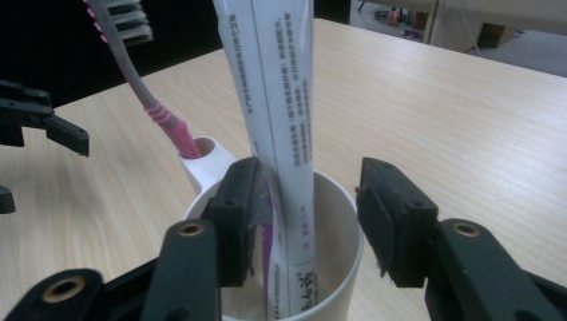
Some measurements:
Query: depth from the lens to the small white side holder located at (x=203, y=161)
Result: 152 mm
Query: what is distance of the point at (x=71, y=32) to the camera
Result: 623 mm
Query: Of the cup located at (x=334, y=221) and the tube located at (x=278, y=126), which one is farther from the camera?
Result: the cup
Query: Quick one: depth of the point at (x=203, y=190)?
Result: 124 mm
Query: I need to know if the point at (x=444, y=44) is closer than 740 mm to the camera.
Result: no
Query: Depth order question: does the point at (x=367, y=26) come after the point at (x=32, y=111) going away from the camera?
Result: yes
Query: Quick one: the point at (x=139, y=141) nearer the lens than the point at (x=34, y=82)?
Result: yes
